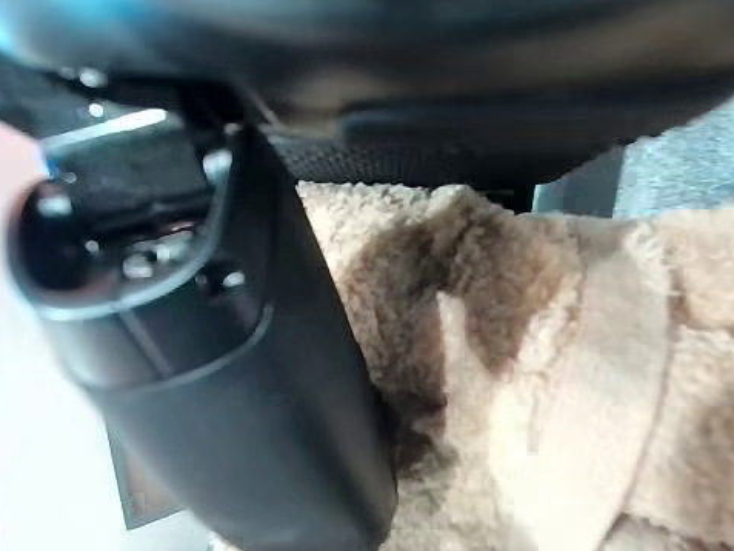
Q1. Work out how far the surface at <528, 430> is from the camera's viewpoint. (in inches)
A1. It's 3.0 inches away.

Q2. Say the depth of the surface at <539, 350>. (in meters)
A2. That's 0.074 meters.

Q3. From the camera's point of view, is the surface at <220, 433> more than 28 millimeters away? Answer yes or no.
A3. Yes

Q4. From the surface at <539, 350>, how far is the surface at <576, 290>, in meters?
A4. About 0.011 meters.

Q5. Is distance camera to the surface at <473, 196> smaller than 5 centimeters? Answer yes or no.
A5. No

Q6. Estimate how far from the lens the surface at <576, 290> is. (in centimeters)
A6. It's roughly 7.4 centimeters from the lens.

